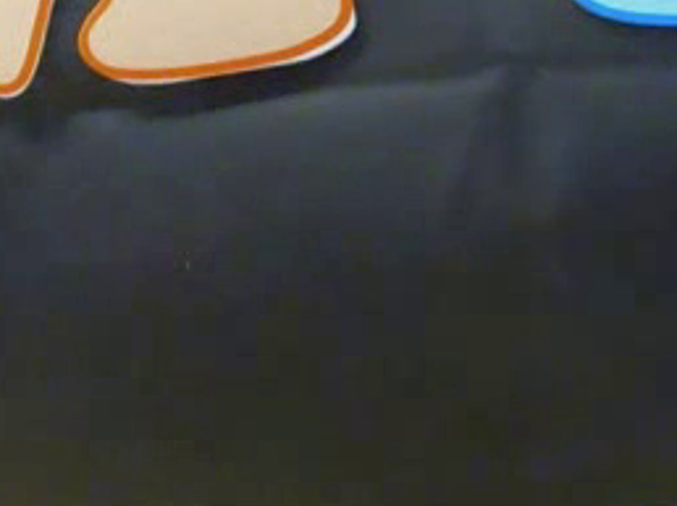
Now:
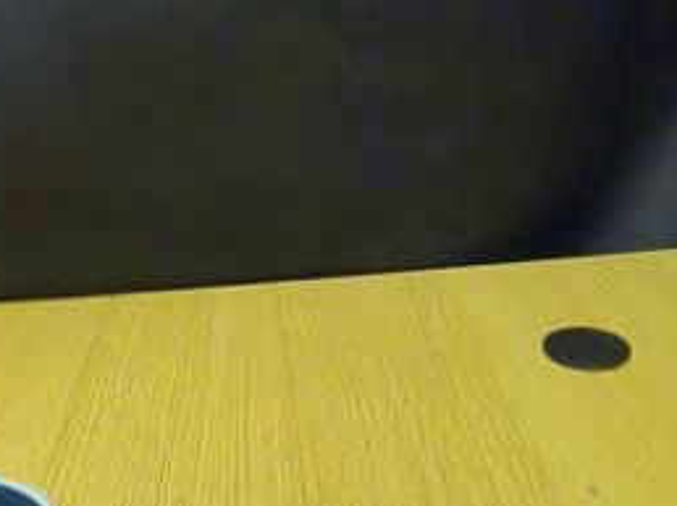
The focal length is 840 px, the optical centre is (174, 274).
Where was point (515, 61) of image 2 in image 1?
out of view
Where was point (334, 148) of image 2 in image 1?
[595, 395]
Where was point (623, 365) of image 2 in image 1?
out of view
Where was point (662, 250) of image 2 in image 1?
out of view
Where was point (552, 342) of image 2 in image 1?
out of view
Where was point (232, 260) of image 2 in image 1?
out of view
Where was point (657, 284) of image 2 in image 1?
out of view
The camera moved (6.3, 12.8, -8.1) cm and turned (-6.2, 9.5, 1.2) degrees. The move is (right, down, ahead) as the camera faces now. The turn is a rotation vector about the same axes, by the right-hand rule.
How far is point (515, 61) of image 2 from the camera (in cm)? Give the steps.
Match in image 1: out of view, so can't triangulate
Depth by eye: about 54.7 cm
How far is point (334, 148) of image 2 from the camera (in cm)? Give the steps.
Match in image 1: (595, 395)
Lens distortion: too large to triangulate
Depth by eye: about 58.2 cm
